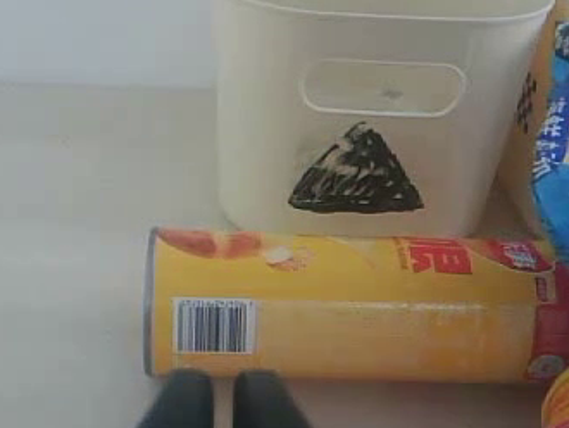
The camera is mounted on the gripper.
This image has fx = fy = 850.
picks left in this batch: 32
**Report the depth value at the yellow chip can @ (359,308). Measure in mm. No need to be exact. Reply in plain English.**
I'd say 340 millimetres.

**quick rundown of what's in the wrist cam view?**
A yellow-orange cylindrical can lies on its side on a pale surface, in front of an off-white plastic bin. Blue packaging and part of another yellow item are cut off at the right edge. The dark gripper tips show at the bottom.

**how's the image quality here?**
Soft and a bit hazy, gripper tips blurred

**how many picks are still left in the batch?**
There are 32 picks left in the batch.

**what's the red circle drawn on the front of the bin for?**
The mark on the bin is a black scribbled-in triangle, not a red circle, and nothing shows what it's for.

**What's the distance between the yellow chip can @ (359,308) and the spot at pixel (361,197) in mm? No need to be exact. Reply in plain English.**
About 134 millimetres apart.

